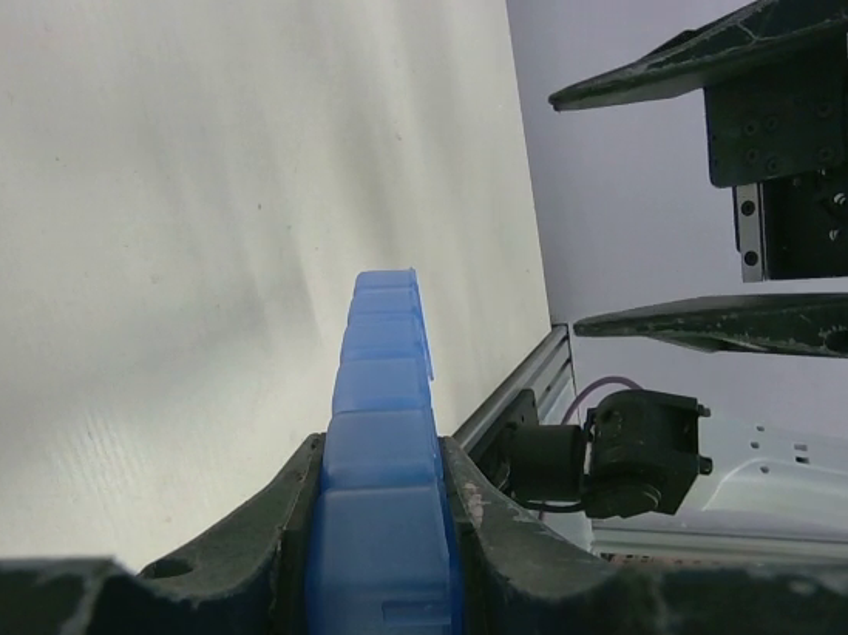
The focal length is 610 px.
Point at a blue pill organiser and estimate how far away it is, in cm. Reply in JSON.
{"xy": [383, 564], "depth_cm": 8.8}
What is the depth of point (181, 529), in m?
0.218
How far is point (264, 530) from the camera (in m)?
0.088
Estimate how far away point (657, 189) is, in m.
0.667
